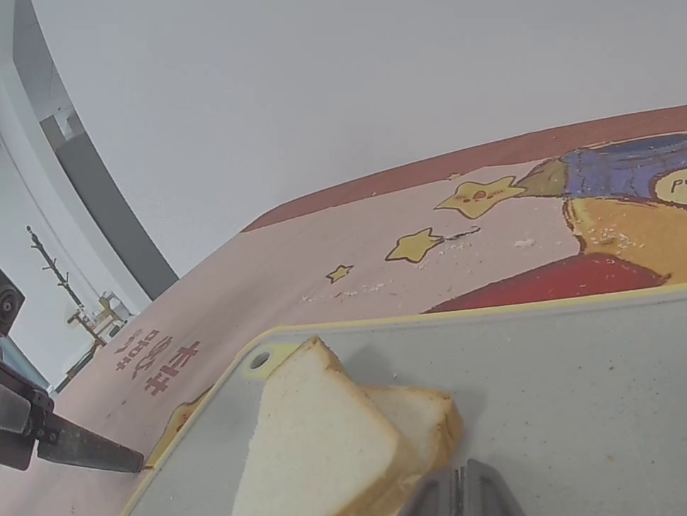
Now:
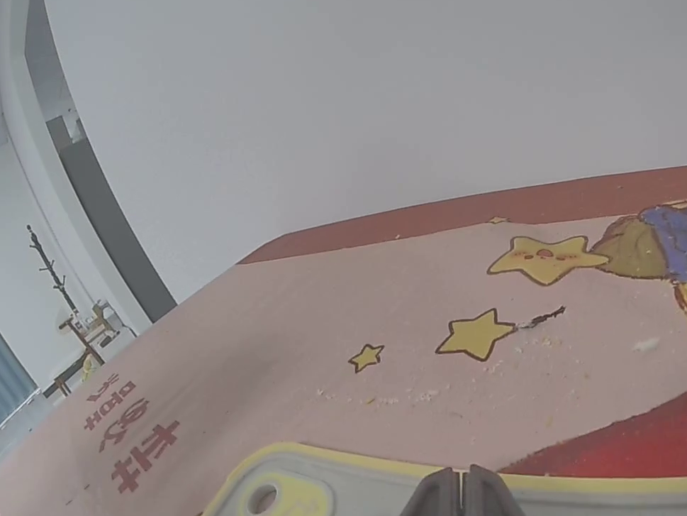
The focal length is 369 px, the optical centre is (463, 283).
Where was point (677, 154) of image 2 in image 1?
[606, 107]
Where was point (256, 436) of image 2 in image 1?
[258, 332]
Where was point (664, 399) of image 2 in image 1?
[527, 268]
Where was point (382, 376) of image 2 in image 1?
[347, 281]
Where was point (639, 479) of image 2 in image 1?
[492, 309]
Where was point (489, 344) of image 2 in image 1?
[423, 252]
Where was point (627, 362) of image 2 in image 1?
[510, 250]
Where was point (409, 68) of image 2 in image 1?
[377, 49]
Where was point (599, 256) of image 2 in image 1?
[519, 188]
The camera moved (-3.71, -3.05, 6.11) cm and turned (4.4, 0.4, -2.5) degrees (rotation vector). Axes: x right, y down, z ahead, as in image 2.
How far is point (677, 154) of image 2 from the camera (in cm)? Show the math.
Match in image 1: (606, 107)
Lens distortion: too large to triangulate
Estimated depth ≈ 27.4 cm
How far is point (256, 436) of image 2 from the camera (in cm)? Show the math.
Match in image 1: (258, 332)
Lens distortion: too large to triangulate
Estimated depth ≈ 15.3 cm
